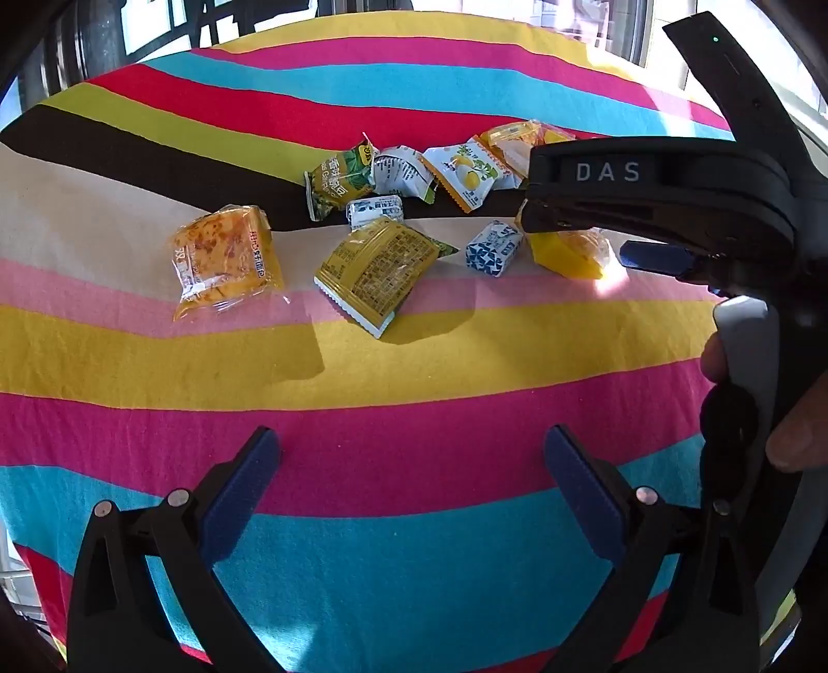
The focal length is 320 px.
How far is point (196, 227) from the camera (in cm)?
12.8
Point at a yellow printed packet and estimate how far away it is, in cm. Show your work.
Position in the image: (378, 269)
Opposite edges: (344, 309), (405, 225)
Apparent size = √((405 - 344)² + (309 - 225)²) = 104 px
Physical size ≈ 5.2 cm
Distance from the camera = focal length × physical size / apparent size = 320 × 5.2 / 104 = 16.0 cm
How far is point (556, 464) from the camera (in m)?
0.098
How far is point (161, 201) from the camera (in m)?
0.131
